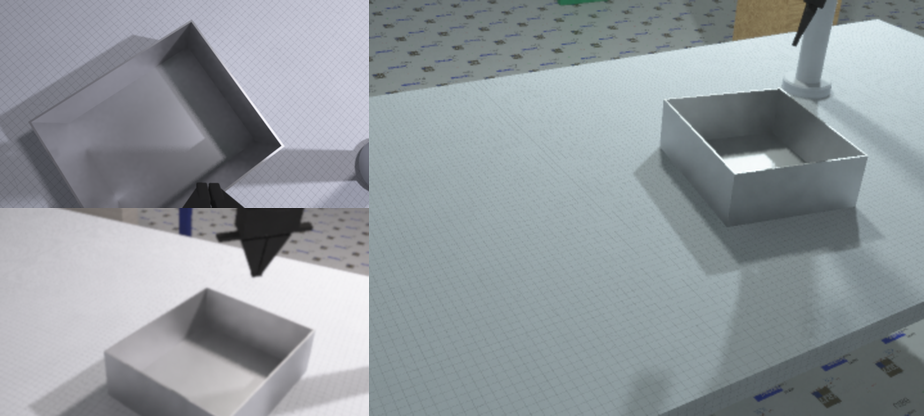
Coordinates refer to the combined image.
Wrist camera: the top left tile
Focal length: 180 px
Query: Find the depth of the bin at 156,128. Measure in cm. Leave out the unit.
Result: 29.3
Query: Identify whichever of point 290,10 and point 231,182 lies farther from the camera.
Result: point 290,10
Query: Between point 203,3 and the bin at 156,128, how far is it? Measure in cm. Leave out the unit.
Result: 23.5
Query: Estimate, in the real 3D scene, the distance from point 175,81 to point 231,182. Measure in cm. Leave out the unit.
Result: 17.3
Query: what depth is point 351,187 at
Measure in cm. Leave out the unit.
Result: 29.9
